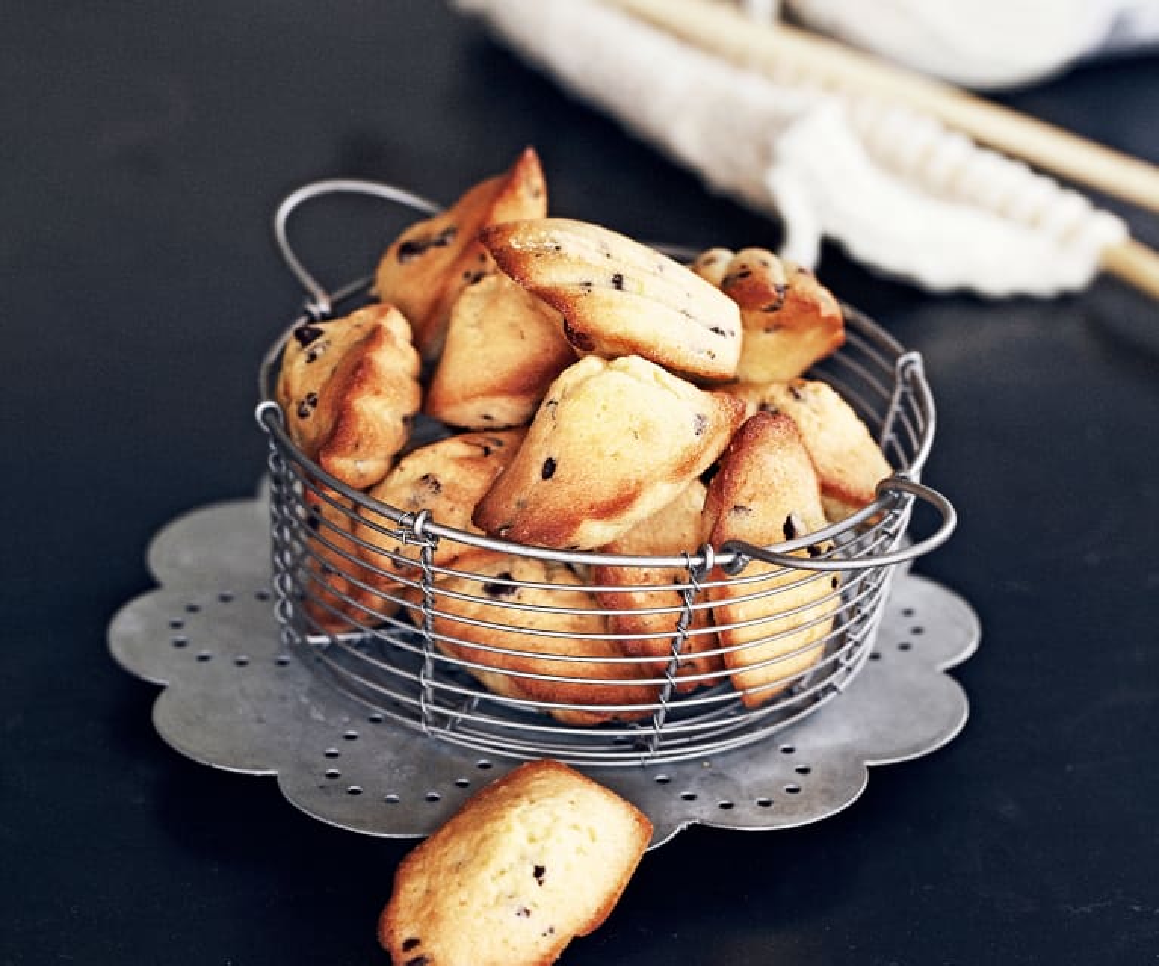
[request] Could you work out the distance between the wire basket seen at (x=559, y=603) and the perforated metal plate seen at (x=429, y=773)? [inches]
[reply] 2.3 inches
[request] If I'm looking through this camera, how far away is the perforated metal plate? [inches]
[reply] 22.9 inches
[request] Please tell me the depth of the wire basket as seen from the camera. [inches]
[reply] 22.4 inches
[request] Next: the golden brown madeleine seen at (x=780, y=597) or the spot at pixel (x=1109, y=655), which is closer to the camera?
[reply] the golden brown madeleine seen at (x=780, y=597)
